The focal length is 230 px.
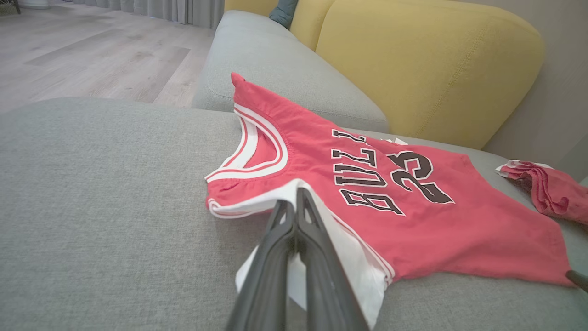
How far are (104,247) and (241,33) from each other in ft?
3.928

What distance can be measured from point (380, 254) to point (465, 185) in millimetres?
202

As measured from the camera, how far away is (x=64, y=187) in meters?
0.182

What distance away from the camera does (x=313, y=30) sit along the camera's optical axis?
1482 millimetres

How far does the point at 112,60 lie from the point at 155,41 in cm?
72.6

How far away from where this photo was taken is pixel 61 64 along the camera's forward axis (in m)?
1.173

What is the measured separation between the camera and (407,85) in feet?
2.215

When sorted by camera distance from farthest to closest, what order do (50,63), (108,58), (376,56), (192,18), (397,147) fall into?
(192,18) → (108,58) → (50,63) → (376,56) → (397,147)

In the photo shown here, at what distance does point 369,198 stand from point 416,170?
102 millimetres

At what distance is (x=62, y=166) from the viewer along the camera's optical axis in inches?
7.87

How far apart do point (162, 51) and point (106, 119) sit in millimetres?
1891

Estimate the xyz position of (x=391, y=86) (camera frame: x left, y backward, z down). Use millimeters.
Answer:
(-325, -745, -298)

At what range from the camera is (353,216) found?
0.730 ft

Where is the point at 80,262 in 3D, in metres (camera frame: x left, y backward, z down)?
(0.141, -0.142, 0.058)

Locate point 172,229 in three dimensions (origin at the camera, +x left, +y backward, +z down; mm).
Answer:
(95, -175, 42)

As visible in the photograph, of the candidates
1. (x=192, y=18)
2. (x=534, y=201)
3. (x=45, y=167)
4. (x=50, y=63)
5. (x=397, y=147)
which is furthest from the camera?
(x=192, y=18)

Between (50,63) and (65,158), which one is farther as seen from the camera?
(50,63)

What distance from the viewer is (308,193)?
10.0cm

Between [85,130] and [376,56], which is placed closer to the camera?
[85,130]

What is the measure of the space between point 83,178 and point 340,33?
126.4 centimetres

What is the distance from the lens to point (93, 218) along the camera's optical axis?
0.548ft

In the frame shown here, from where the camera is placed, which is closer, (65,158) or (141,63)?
(65,158)

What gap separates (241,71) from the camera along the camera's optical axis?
0.596 meters
